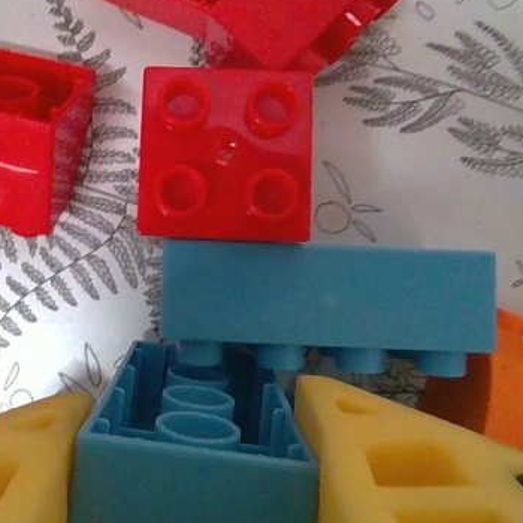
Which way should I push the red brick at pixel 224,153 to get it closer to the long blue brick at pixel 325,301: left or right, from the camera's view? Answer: Right.
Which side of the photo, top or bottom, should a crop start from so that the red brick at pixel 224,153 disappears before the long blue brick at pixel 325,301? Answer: Top.
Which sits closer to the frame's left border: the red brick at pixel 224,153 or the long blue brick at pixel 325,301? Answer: The red brick.
